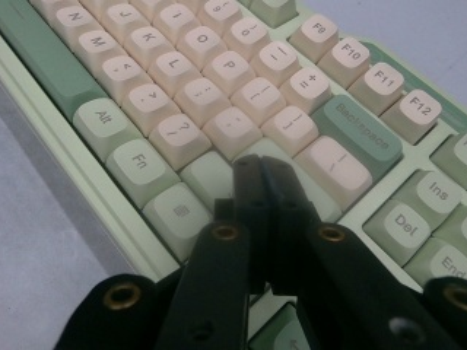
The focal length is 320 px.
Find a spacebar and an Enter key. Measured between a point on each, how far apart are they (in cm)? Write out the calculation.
Spacebar: pixel (69, 83), depth ≈ 12.2 cm
Enter key: pixel (346, 123), depth ≈ 12.5 cm
Offset across the image ≈ 10.9 cm
Depth offset = 12.5 - 12.2 = 0.3 cm
Total distance = sqrt(offset across the image^2 + depth offset^2) = sqrt(10.9^2 + 0.3^2) = 10.9 cm
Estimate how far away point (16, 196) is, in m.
0.126
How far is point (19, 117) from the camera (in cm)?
14.4
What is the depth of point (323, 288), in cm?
6.3
